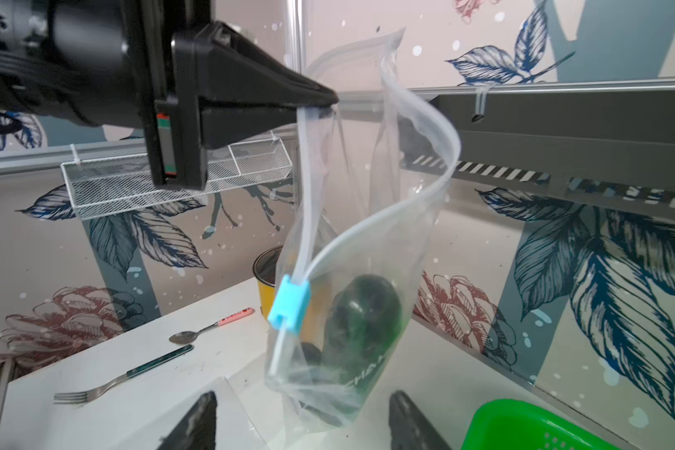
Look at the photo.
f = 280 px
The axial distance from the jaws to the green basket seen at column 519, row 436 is 14.7 centimeters.
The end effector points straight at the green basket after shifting 26.1 centimeters to the right and 25.7 centimeters down.
